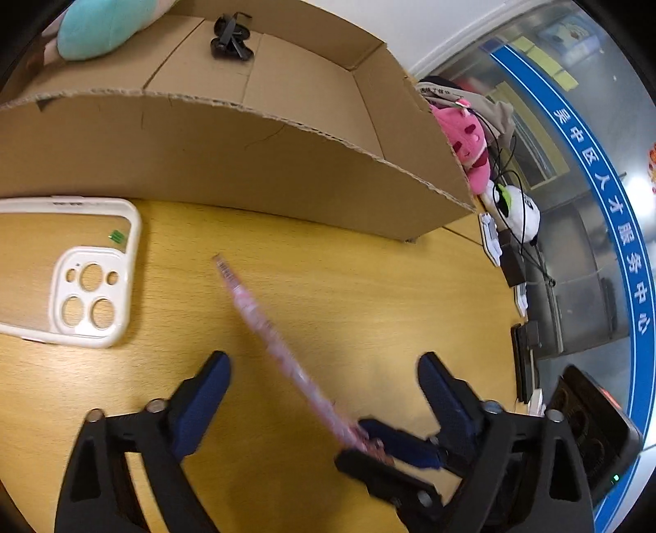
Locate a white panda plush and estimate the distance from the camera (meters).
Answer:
(516, 209), 0.457 meters

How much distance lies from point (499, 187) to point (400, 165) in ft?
1.501

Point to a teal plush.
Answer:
(98, 29)

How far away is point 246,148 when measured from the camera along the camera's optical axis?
3.73 inches

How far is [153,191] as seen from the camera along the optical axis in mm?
109

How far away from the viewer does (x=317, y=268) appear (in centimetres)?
17.4

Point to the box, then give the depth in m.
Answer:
(245, 163), 0.105 m

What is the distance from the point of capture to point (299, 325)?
0.502 ft

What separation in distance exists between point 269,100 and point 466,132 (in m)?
0.382

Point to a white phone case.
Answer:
[82,279]

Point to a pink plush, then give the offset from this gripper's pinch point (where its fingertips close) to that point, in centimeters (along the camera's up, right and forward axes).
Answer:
(468, 143), offset (29.7, 27.3, 24.0)

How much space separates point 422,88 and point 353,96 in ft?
1.101

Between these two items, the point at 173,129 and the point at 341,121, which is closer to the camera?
the point at 173,129

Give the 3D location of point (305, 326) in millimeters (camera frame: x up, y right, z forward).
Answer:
(-28, -12, 156)

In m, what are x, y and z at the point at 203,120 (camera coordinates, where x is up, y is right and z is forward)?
(0.060, -0.045, 0.073)

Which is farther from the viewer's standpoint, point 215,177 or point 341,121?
point 341,121

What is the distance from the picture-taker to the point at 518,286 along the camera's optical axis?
0.485 meters

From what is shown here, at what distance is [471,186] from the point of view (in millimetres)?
447

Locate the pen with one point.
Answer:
(262, 315)

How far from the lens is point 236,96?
164 millimetres

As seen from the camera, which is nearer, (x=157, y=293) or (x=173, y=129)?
(x=173, y=129)

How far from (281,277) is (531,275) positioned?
754 mm

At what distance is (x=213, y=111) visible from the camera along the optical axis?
7.0 centimetres
